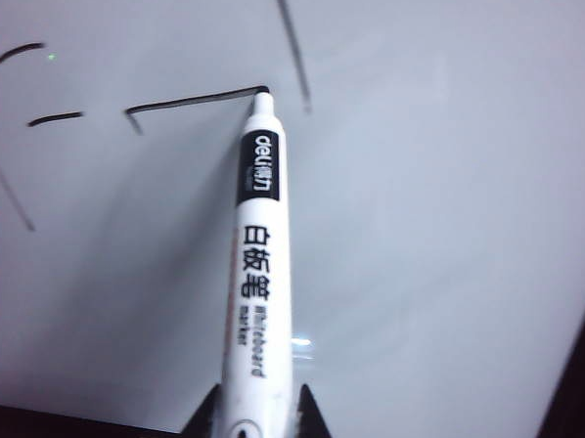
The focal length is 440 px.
Query: quick check: the point at (102, 110) or the point at (386, 349) closer to cam?
Result: the point at (102, 110)
Query: camera to the point at (175, 91) distance pls
Result: 6.7 in
Query: Depth of the point at (539, 353) from the viewer?
Result: 8.7 in
